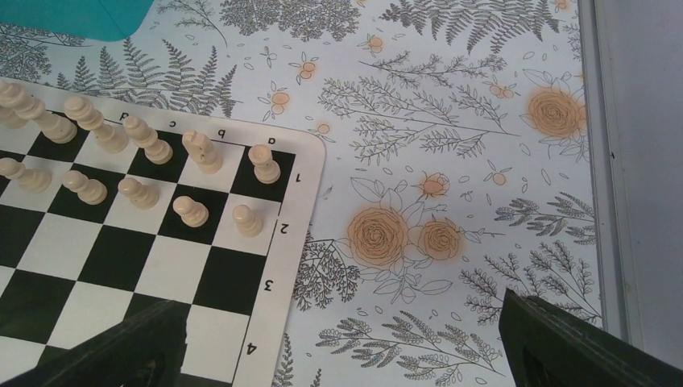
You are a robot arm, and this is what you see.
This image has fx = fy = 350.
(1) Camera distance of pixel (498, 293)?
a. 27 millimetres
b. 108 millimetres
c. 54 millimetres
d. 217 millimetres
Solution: d.
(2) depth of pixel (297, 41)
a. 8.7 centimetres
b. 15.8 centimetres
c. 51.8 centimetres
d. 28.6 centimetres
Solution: d.
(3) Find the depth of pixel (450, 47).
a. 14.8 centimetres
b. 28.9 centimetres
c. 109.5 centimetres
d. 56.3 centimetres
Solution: b.
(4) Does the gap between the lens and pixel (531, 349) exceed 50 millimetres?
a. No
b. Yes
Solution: b.
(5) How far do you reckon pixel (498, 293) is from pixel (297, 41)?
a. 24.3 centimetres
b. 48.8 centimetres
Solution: a.
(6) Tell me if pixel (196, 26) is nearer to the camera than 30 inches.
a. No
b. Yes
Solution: b.
